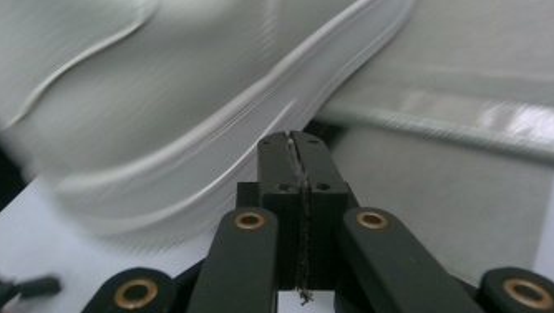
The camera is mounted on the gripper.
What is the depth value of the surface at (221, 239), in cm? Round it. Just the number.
6
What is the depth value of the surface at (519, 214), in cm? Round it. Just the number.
30
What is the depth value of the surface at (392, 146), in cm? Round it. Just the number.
37
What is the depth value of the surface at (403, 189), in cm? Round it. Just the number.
34
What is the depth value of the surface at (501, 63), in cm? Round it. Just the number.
16
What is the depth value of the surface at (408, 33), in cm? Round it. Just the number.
19
